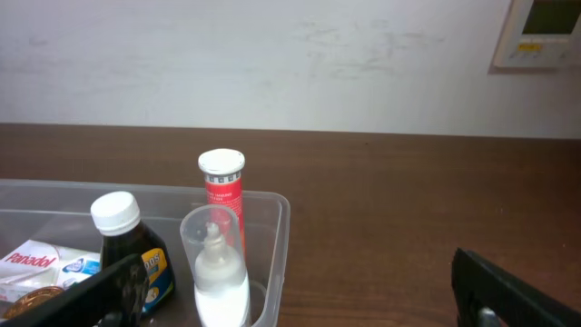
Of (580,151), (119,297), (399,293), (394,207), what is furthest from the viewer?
(580,151)

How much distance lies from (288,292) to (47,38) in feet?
2.17

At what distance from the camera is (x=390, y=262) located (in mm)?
315

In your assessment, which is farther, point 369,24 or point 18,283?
point 369,24

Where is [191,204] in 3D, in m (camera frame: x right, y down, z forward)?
(-0.088, 0.038, 0.267)

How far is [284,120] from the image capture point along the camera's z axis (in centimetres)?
61.9

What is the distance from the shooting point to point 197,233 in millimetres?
158

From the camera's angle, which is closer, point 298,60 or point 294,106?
point 298,60

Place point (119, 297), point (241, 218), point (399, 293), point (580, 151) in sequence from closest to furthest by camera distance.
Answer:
1. point (119, 297)
2. point (241, 218)
3. point (399, 293)
4. point (580, 151)

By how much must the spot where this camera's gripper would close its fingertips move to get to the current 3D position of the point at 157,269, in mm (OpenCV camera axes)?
(-109, 55, 150)

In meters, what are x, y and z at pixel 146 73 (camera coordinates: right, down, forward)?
(-0.284, -0.180, 0.589)

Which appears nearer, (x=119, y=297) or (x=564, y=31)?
(x=119, y=297)

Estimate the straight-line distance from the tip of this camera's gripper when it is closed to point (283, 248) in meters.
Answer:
0.12

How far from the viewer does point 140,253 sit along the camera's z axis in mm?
229

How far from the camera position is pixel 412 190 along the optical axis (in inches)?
17.11

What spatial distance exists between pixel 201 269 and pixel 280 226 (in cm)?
7.5

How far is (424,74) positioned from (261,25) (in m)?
0.31

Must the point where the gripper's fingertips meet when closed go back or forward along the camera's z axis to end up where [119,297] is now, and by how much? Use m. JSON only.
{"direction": "back", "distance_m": 0.019}

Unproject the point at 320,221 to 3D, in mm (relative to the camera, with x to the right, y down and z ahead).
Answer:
(41, 74, 374)

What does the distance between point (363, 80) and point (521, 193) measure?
0.31 meters

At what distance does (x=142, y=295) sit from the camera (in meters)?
0.09

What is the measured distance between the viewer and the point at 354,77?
56.2cm

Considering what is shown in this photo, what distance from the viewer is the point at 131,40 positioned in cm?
56.1

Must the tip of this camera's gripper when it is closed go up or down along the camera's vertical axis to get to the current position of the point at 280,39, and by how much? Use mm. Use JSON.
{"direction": "up", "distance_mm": 260}

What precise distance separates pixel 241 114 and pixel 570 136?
664mm

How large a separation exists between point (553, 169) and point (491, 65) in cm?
20.5

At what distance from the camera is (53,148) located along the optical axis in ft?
1.81
